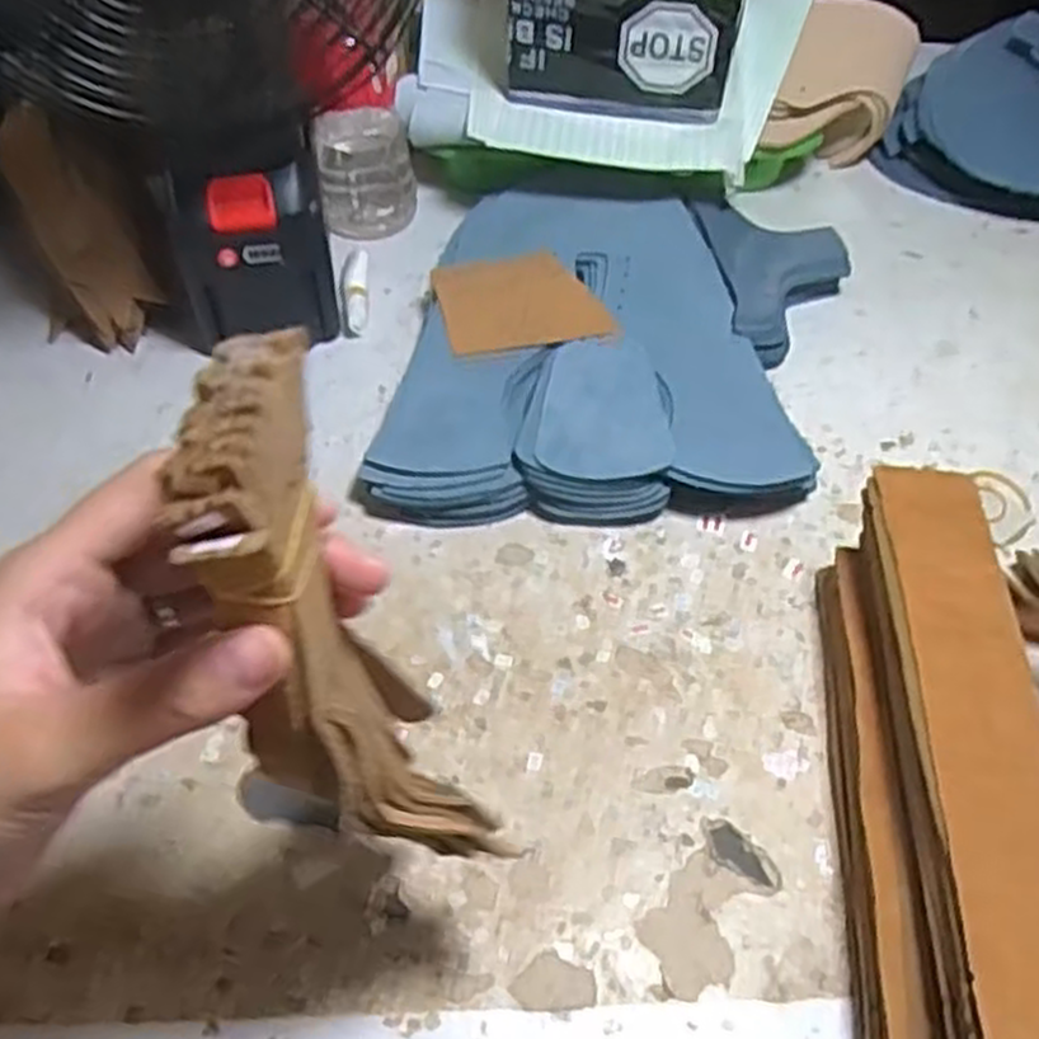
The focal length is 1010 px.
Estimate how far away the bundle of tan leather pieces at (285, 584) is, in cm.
25.3
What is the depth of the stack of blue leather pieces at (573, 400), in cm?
53.6
